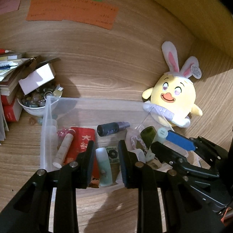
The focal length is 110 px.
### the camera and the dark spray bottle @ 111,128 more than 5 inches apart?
yes

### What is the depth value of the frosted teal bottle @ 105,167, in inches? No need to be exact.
7 inches

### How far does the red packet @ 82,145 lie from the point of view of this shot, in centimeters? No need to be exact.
20 centimeters

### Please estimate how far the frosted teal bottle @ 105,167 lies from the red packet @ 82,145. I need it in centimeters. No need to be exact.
6 centimeters

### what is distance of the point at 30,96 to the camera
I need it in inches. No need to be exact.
7 inches

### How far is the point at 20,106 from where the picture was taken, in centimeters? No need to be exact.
18 centimeters

